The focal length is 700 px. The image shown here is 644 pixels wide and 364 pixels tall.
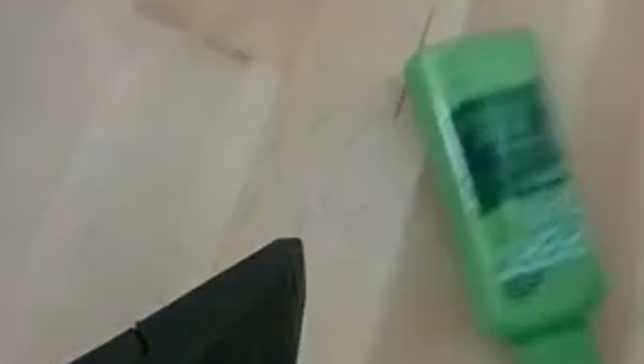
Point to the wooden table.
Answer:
[48,39]

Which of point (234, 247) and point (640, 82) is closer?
point (234, 247)

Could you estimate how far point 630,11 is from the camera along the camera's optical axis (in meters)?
0.22

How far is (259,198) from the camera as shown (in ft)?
0.63

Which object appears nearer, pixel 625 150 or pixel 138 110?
pixel 138 110

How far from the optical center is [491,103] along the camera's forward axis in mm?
178

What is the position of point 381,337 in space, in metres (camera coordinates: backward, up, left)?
(-0.191, -0.042, -0.017)

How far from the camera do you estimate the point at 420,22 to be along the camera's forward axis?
0.674 feet

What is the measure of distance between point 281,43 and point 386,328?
0.09 metres

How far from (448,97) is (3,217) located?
0.377 feet

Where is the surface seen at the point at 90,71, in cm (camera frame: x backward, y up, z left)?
(-18.9, 2.9, 5.9)

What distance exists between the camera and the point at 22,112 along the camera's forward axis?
18.5 cm

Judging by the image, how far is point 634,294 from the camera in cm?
20.4

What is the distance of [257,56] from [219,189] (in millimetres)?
39

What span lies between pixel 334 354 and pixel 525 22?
11.6 cm

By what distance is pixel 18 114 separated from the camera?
185 mm

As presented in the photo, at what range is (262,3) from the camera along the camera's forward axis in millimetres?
199
